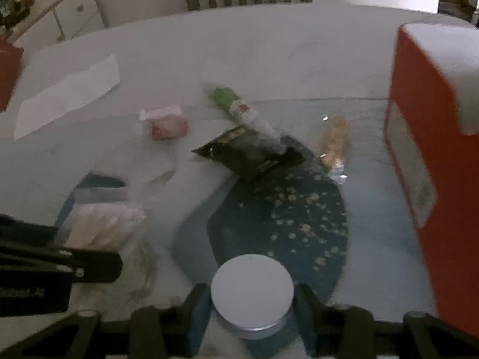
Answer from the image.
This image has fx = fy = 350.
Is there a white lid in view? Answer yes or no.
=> Yes
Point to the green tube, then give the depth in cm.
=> (236, 102), 31.7 cm
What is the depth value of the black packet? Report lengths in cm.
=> 25.3
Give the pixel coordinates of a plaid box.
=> Not visible
